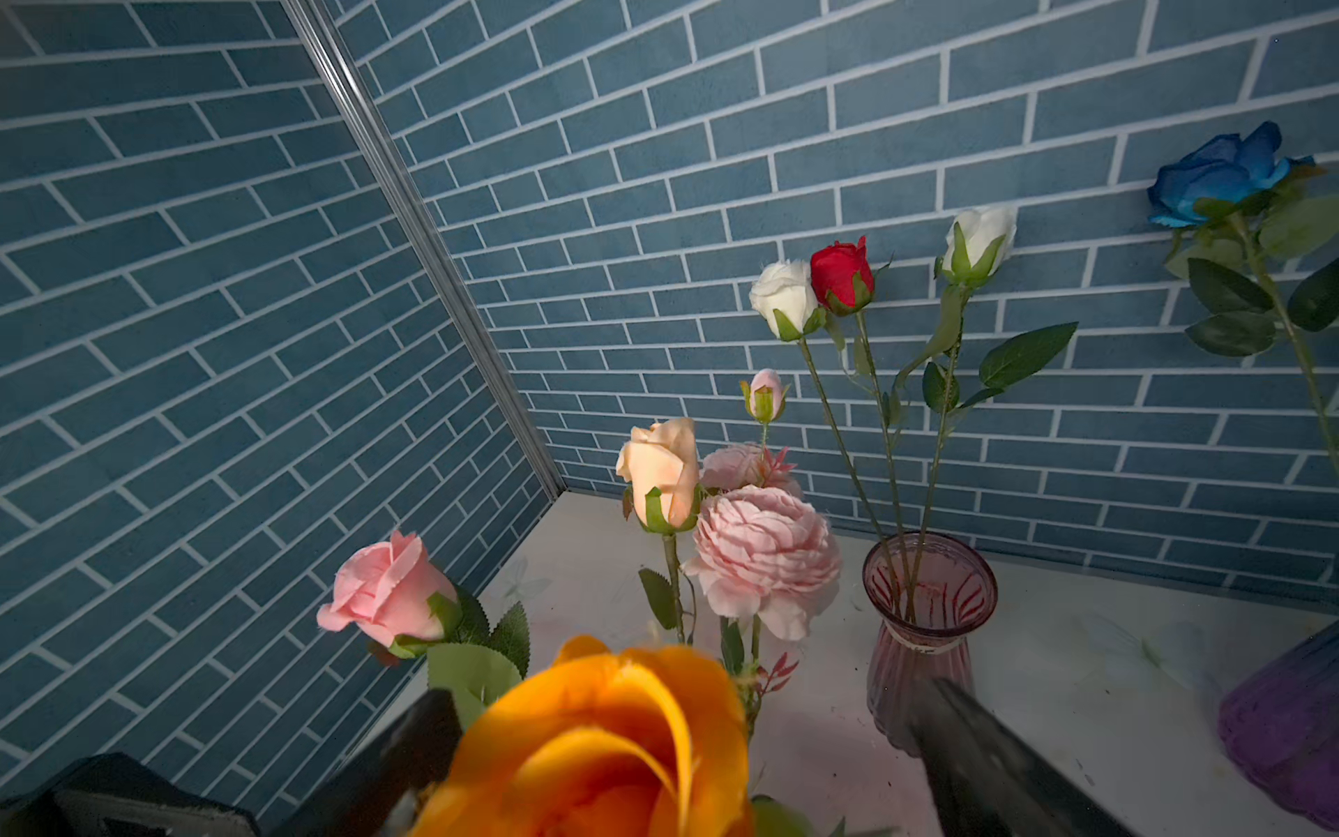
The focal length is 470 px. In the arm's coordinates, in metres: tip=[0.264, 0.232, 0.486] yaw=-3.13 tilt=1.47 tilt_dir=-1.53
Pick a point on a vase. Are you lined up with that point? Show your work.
Vase: pixel (923, 646)
Spot straight below the gripper: below the picture
Gap right in the picture ≈ 0.133 m
Gap up in the picture ≈ 0.189 m
Picture right, in the arm's axes = (cos(yaw), sin(yaw)) = (cos(-3.13), sin(-3.13)) = (-1.000, -0.012)
Picture up, in the arm's axes = (-sin(yaw), cos(yaw)) = (0.012, -1.000)
Move = gap right × picture right + gap up × picture up = 0.133 × (-1.000, -0.012) + 0.189 × (0.012, -1.000) = (-0.131, -0.191) m
New position = tip + move = (0.264, 0.232) + (-0.131, -0.191) = (0.133, 0.041) m
Length of the move = √((-0.131)² + (-0.191)²) = 0.232 m
Lined up (within 0.02 m)? 0.232 ≥ 0.02, so no
